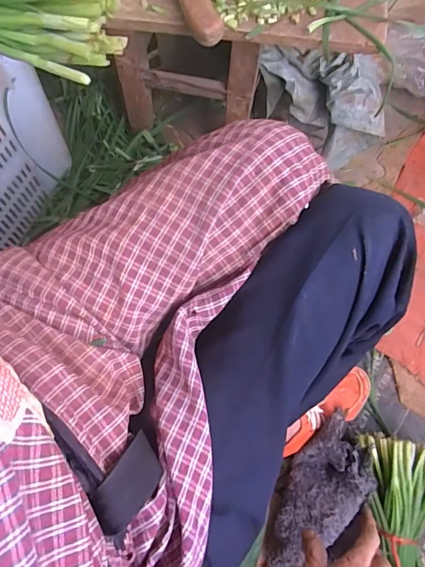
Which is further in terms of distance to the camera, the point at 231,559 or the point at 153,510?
the point at 231,559

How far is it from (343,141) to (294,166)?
448mm

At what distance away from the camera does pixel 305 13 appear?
45.9 cm

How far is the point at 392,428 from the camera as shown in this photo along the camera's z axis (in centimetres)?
72.3

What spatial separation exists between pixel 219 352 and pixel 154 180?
0.157 metres

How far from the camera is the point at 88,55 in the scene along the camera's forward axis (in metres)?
0.261

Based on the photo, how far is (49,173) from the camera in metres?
0.745

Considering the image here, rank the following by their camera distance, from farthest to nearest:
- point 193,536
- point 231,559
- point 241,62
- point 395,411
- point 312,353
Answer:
point 395,411
point 241,62
point 231,559
point 312,353
point 193,536

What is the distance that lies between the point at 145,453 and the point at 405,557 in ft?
1.627

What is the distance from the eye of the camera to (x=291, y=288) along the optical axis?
0.329 m

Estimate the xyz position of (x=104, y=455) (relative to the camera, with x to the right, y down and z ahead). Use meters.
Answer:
(-0.077, 0.123, 0.308)

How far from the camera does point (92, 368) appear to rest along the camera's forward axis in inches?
13.49

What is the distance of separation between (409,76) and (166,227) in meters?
0.758

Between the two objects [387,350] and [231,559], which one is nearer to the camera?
[231,559]

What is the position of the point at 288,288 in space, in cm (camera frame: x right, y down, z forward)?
(5.9, 0.4, 33.0)

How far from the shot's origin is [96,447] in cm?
31.0

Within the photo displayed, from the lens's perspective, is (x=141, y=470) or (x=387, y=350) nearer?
(x=141, y=470)

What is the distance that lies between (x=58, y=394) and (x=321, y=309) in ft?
0.670

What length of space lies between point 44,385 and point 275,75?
0.617m

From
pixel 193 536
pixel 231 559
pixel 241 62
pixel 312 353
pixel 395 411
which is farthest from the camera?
pixel 395 411

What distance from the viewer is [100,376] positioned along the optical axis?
1.128 feet

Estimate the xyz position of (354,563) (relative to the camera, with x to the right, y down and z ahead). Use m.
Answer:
(0.145, 0.284, 0.432)

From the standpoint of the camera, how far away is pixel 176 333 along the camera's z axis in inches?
13.69
